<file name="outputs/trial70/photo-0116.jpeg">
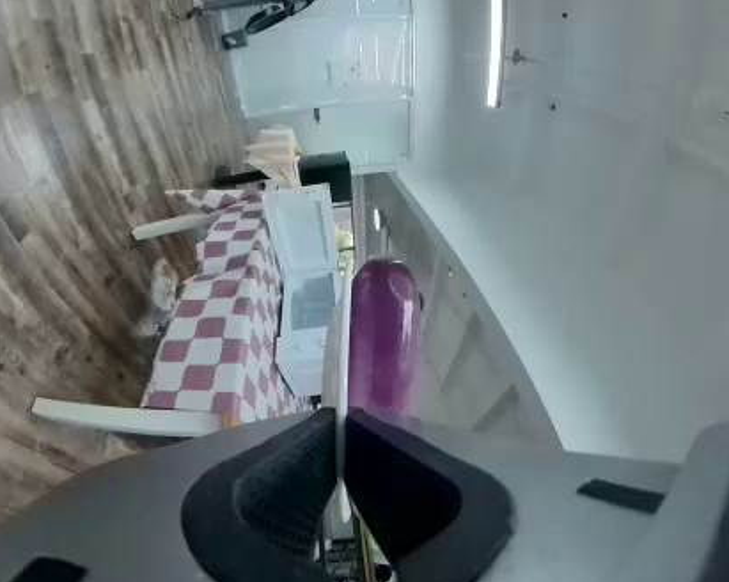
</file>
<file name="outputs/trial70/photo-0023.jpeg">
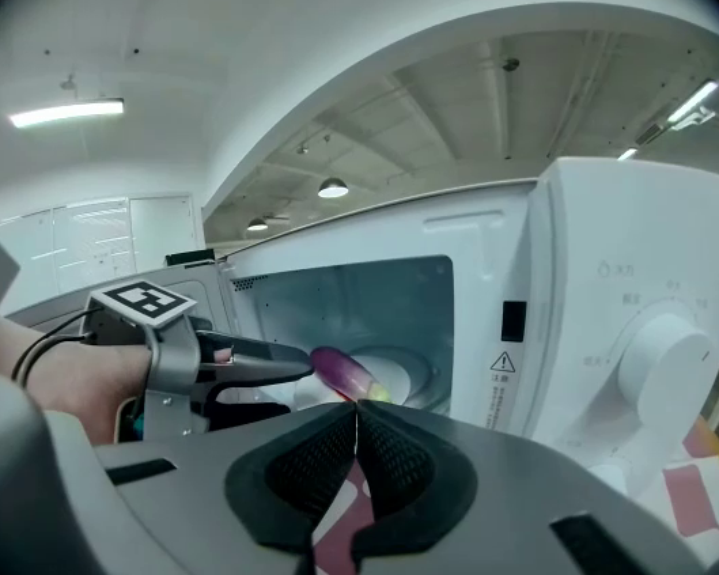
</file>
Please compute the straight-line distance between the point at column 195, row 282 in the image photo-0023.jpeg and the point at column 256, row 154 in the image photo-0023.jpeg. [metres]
2.11 m
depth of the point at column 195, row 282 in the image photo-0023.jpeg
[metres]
0.23 m
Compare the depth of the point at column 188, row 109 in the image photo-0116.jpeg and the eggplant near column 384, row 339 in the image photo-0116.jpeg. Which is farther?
the point at column 188, row 109 in the image photo-0116.jpeg
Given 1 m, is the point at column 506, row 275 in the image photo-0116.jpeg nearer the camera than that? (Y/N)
N
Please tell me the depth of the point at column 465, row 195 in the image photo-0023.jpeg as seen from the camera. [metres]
0.09 m
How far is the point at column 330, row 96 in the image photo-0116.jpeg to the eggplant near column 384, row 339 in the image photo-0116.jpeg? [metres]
4.02 m
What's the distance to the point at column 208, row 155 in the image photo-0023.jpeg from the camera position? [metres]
2.32 m
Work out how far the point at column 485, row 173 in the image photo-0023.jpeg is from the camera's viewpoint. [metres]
4.06 m
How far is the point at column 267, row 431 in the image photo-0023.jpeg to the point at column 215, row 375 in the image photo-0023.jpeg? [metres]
0.10 m
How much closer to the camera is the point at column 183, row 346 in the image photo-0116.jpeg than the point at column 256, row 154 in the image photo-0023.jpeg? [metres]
1.14 m
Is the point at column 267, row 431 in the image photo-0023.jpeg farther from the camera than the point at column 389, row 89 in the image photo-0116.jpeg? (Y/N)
N
